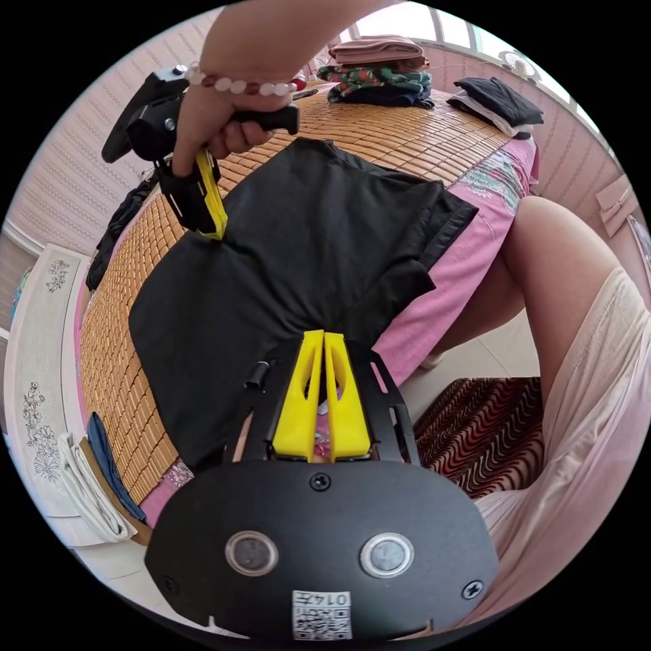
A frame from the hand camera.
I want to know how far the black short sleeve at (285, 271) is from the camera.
242mm.

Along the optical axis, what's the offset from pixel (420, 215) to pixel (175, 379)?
44mm.

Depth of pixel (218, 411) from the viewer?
216mm.

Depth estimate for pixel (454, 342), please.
632mm.

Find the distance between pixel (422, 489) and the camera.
43mm.

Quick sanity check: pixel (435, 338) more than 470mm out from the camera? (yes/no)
No.

